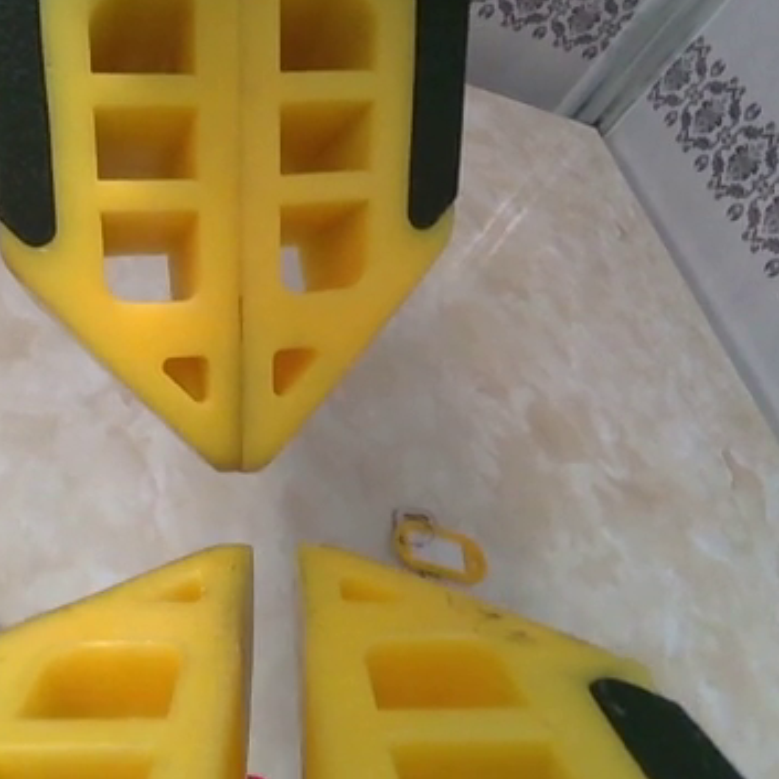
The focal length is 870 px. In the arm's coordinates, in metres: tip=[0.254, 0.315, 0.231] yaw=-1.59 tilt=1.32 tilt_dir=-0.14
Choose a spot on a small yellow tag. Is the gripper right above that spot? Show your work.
Small yellow tag: pixel (442, 550)
Where the gripper would land: below the image
Offset right in the image: about 0.181 m
Offset up in the image: about 0.156 m
Image right, in the arm's axes = (cos(yaw), sin(yaw)) = (cos(-1.59), sin(-1.59)) = (-0.019, -1.000)
Image up, in the arm's axes = (-sin(yaw), cos(yaw)) = (1.000, -0.019)
Move = offset right * image right + offset up * image up = 0.181 * (-0.019, -1.000) + 0.156 * (1.000, -0.019) = (0.153, -0.184) m
Target = tip + move = (0.254, 0.315) + (0.153, -0.184) = (0.407, 0.131) m
Distance to move = sqrt(0.153^2 + (-0.184)^2) = 0.239 m
Lined up (within 0.02 m)? 0.239 >= 0.02, so no
